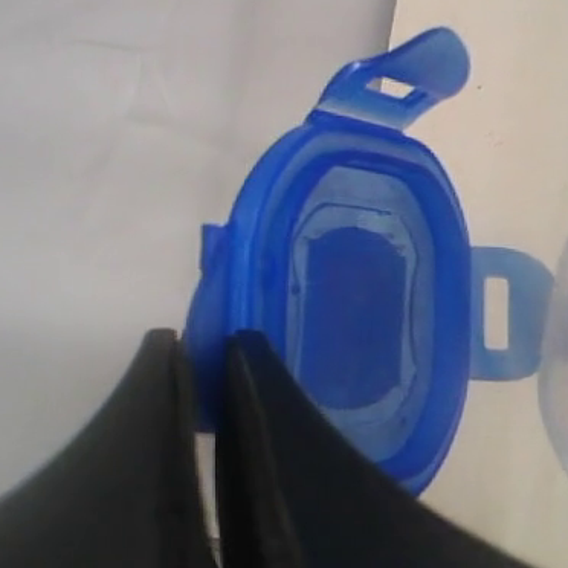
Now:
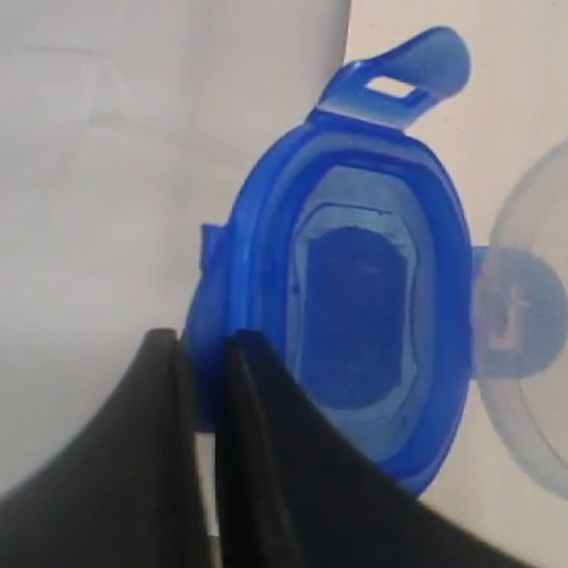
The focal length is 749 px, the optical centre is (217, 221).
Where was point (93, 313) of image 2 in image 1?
[122, 308]
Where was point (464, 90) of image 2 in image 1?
[508, 106]
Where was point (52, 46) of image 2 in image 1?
[95, 40]
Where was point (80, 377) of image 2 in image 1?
[105, 372]
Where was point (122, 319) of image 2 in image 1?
[150, 316]
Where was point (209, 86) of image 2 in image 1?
[248, 87]
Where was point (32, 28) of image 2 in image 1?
[77, 20]
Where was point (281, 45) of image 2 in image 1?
[321, 49]
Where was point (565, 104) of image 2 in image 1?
out of view
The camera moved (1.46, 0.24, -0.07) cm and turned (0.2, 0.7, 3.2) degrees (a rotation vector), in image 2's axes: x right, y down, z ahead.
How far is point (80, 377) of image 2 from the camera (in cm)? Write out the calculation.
In image 1: (105, 372)
Lens distortion: small
With the camera's turn undone = (105, 372) rotated by (-0.2, -0.7, -3.2) degrees = (104, 381)
Parallax in x = 104 − 80 = 24 px
Pixels from centre = 104 − 217 = -113 px
Depth = (focal length × move right − pixels from centre × move ahead) ÷ parallax = (749 × 1.46 − (-113) × (-0.07)) ÷ 24 = (1093.54 − 7.91) ÷ 24 = 1085.63 ÷ 24 = 45.2 cm
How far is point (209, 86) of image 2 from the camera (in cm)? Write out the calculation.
In image 1: (248, 87)
Lens distortion: small
With the camera's turn undone = (248, 87) rotated by (-0.2, -0.7, -3.2) degrees = (231, 88)
Parallax in x = 231 − 209 = 22 px
Pixels from centre = 231 − 217 = 14 px
Depth = (focal length × move right − pixels from centre × move ahead) ÷ parallax = (749 × 1.46 − 14 × (-0.07)) ÷ 22 = (1093.54 − (-0.98)) ÷ 22 = 1094.52 ÷ 22 = 49.8 cm
